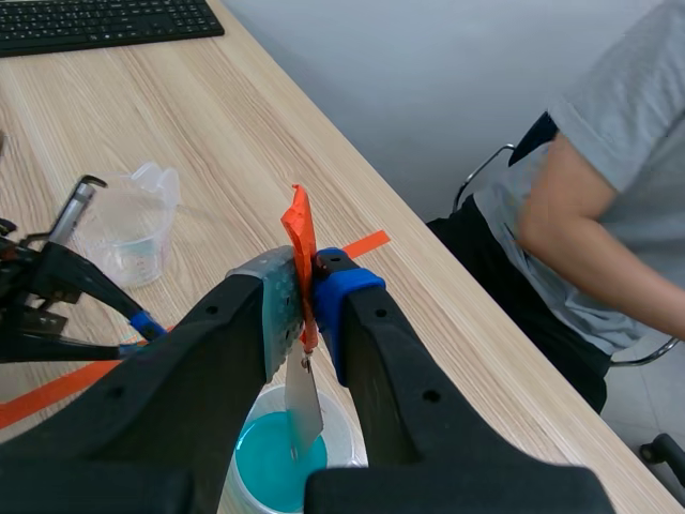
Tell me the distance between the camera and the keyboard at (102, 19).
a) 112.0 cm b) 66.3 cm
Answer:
b
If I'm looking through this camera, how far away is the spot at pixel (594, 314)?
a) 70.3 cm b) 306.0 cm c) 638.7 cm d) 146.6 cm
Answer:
a
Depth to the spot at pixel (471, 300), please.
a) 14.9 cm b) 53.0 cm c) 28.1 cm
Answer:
b
